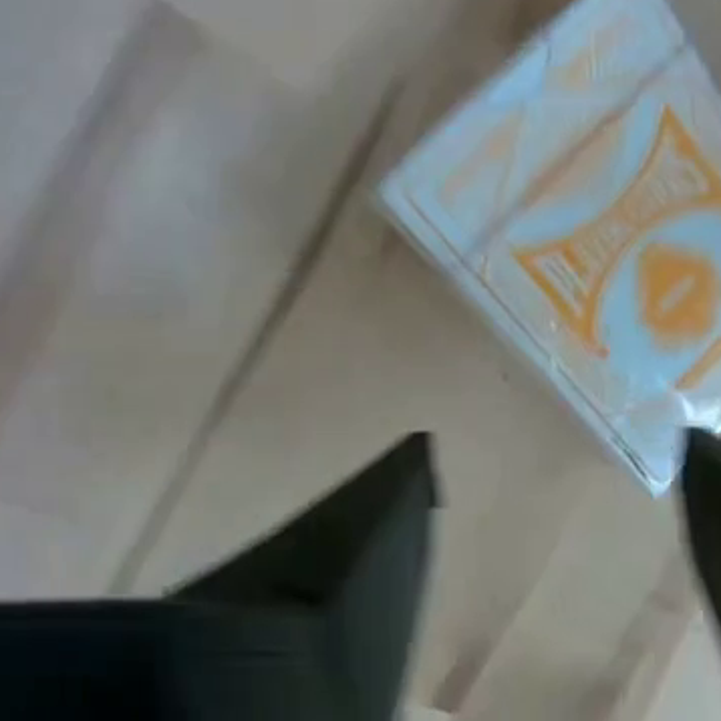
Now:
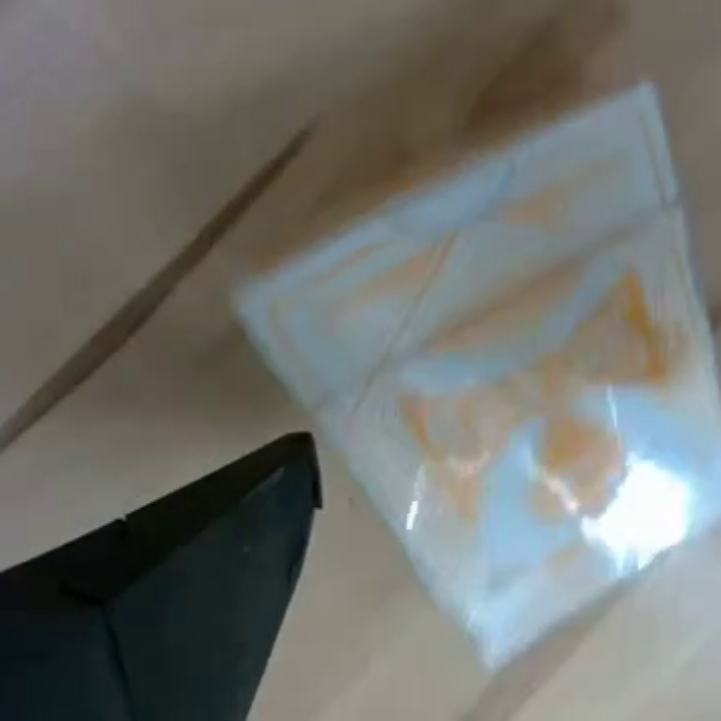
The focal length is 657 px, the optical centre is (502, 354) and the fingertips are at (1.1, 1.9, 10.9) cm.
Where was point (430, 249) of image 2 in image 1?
[505, 119]
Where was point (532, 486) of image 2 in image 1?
[645, 314]
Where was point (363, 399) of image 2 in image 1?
[488, 256]
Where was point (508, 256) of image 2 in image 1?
[565, 114]
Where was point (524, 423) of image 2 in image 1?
[621, 257]
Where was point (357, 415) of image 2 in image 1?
[487, 271]
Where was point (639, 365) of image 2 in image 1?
[702, 189]
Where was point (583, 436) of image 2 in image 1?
[675, 260]
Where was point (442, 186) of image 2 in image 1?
[506, 68]
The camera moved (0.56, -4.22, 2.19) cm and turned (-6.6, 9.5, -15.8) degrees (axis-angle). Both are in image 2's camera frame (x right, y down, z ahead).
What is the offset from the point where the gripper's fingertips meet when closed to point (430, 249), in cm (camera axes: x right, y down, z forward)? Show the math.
Same point in image 1: (505, 119)
Lens distortion: small
With the camera's turn undone = (505, 119) rotated by (6.6, -9.5, 15.8) degrees = (473, 24)
Parallax in y = 24 - 249 = -225 px
Pixels from centre = 24 - 354 = -330 px
Depth = (focal length * move down - pixels from centre * move ahead) / parallax = (657 * (-4.22) - (-330) * 2.19) / (-225) = (-2772.54 - (-722.7)) / (-225) = -2049.84 / (-225) = 9.1 cm
Right of the camera = (x - centre x) * depth / focal length = (430 - 502) * 9.1 / 657 = -1.0 cm
Down from the camera = (y - centre y) * depth / focal length = (249 - 354) * 9.1 / 657 = -1.5 cm
Offset = (right, down, depth) - fingertips = (-1.0, -1.5, 9.1) - (1.1, 1.9, 10.9) = (-2.1, -3.4, -1.8) cm
Would closing now pinch that exact spot? no
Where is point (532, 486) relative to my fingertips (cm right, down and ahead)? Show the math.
Same point in image 1: (645, 314)
Lens distortion: small
With the camera's turn undone = (645, 314) rotated by (6.6, -9.5, 15.8) degrees = (552, 265)
Parallax in y = 265 - 486 = -221 px
Pixels from centre = 265 - 354 = -89 px
Depth = (focal length * move down - pixels from centre * move ahead) / parallax = (657 * (-4.22) - (-89) * 2.19) / (-221) = (-2772.54 - (-194.91)) / (-221) = -2577.63 / (-221) = 11.7 cm
Right of the camera = (x - centre x) * depth / focal length = (532 - 502) * 11.7 / 657 = 0.5 cm
Down from the camera = (y - centre y) * depth / focal length = (486 - 354) * 11.7 / 657 = 2.4 cm
Offset = (right, down, depth) - fingertips = (0.5, 2.4, 11.7) - (1.1, 1.9, 10.9) = (-0.6, 0.5, 0.8) cm
Would closing now pinch that exact spot? maybe
